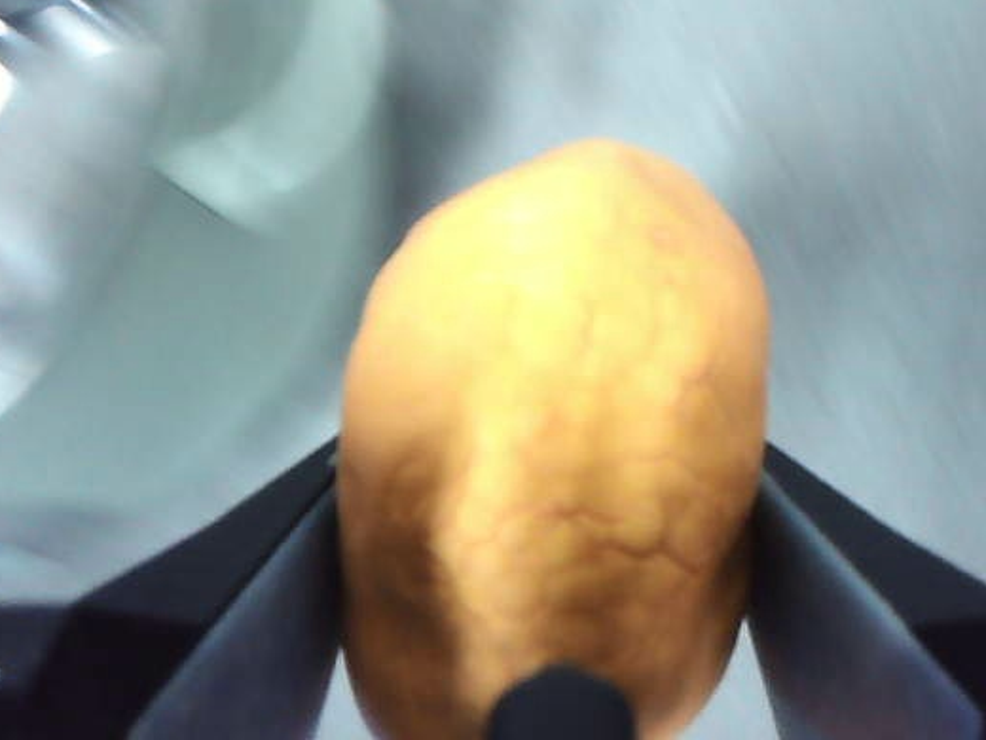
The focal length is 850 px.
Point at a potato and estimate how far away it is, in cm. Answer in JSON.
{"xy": [552, 437], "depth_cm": 8.2}
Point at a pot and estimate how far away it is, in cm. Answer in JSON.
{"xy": [175, 209], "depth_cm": 19.0}
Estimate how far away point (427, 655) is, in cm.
8.6
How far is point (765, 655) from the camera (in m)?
0.112
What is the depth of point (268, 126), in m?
0.189
